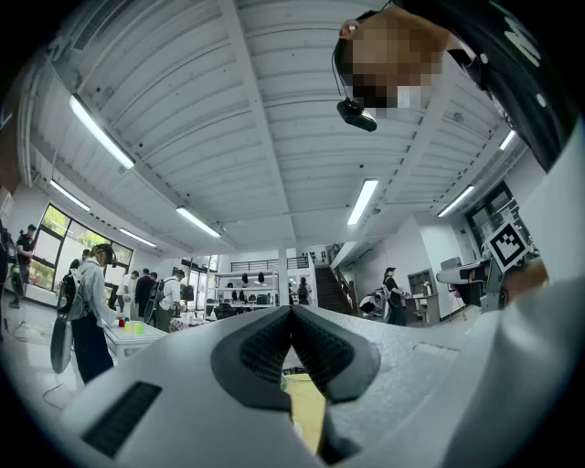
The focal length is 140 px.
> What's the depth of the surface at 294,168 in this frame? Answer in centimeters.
Maybe 190.8 cm.
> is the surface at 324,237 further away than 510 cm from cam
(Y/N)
N
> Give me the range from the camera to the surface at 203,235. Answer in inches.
Close to 140.6 in.
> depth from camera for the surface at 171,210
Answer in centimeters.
The depth is 242.6 cm.
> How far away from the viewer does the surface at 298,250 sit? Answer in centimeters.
Close to 674.0 cm.
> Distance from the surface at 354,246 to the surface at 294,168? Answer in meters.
Close to 3.555 m.
